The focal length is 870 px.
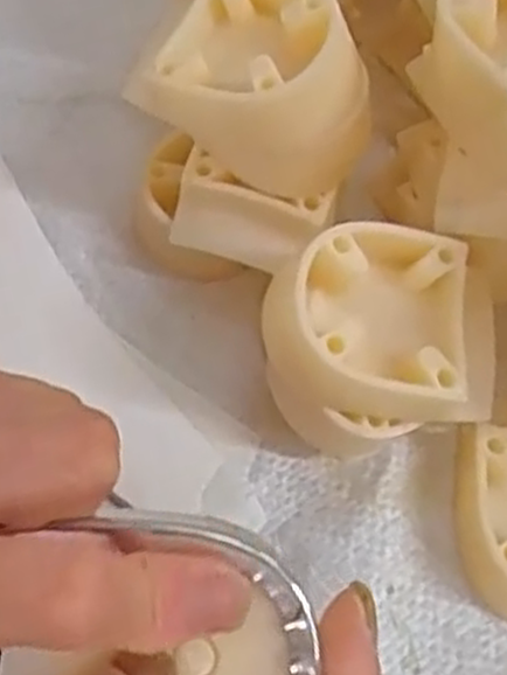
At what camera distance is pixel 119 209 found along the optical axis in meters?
0.291

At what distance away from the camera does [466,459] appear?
10.24 inches

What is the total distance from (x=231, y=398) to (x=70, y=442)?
10.1 cm

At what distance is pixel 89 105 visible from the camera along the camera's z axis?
308 mm

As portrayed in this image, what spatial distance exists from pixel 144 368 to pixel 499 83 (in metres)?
0.137

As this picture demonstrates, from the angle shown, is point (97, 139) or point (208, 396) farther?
point (97, 139)

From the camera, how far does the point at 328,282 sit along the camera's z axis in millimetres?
233

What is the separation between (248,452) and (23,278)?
0.091m

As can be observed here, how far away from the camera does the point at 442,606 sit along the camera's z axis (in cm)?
26.0

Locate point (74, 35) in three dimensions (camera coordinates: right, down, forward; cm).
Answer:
(-6.8, -11.4, 31.4)

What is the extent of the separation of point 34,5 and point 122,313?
0.434ft

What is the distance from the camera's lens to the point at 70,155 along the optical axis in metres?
0.300

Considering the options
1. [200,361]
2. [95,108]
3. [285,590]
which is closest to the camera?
[285,590]

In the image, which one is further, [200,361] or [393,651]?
[200,361]

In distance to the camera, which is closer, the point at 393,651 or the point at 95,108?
the point at 393,651

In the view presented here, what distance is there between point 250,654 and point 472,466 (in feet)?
0.332

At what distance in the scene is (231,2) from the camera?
240 millimetres

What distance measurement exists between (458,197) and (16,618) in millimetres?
161

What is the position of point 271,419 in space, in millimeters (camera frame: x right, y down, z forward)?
(5, 24, 274)

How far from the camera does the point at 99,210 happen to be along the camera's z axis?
292mm

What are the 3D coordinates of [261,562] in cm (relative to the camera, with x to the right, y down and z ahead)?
(0.1, 4.4, 18.3)

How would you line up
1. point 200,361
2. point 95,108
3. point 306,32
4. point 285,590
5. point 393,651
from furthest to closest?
point 95,108 > point 200,361 > point 393,651 > point 306,32 > point 285,590

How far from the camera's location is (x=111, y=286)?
28.5 centimetres
